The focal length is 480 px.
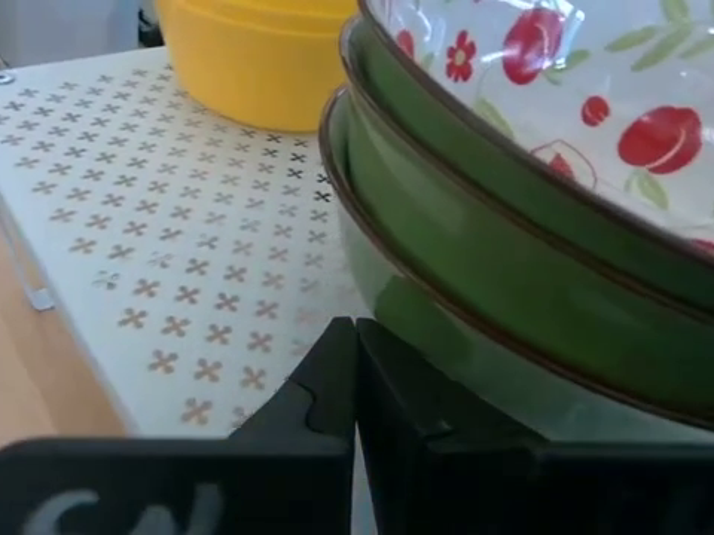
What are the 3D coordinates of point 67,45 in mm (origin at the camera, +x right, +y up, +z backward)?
(-257, 198, -407)

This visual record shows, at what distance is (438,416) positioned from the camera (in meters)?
0.065

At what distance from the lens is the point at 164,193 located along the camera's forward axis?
0.576 feet

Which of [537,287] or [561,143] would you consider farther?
[561,143]

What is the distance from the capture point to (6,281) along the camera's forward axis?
29.9cm

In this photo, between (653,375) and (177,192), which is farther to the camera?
(177,192)

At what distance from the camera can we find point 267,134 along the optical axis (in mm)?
219

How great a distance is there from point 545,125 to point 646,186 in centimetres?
4.5

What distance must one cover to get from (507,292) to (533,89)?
116mm

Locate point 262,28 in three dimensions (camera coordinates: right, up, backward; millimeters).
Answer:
(-37, 93, -186)

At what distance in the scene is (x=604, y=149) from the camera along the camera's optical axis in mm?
187

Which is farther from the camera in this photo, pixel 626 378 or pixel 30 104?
pixel 30 104

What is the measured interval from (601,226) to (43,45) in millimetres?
489

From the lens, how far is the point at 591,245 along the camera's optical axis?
76mm

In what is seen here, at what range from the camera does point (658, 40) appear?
17.4cm

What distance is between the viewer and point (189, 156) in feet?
0.637

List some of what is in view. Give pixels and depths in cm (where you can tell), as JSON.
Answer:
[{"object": "white perforated rack", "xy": [158, 254], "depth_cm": 15.4}, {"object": "stacked floral bowls", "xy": [580, 193]}]

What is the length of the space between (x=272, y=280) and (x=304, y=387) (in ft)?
0.294
